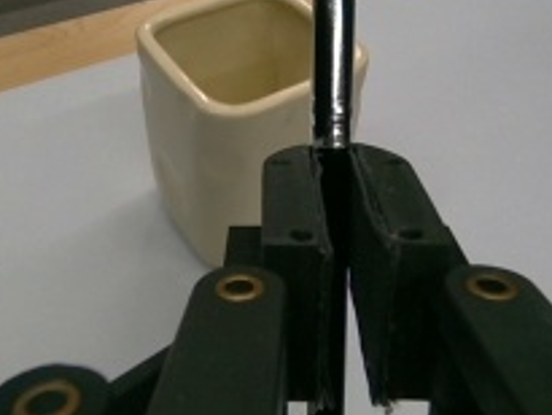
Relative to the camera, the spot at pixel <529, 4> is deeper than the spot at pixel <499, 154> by 13 centimetres.
